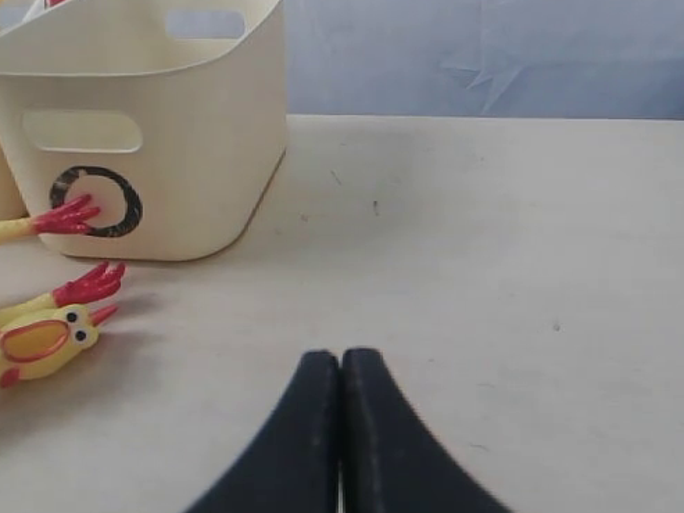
Along the camera's viewing axis, the point at (258, 7) is 58.7 cm out.
As the crow flies, the point at (63, 445) to the point at (258, 7) is 39.6 cm.
Of the point at (662, 501) and the point at (161, 11), the one farther from the camera is the point at (161, 11).
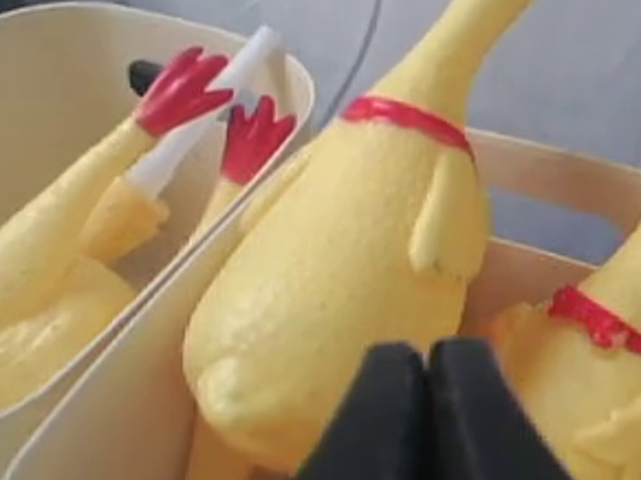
Along the camera's viewing axis, the point at (181, 241) is 50.5 cm out.
As the crow flies, the point at (465, 153) to the point at (285, 161) is 9.0 cm.
Of the point at (465, 153) and the point at (53, 45), the one farther from the camera is the point at (53, 45).
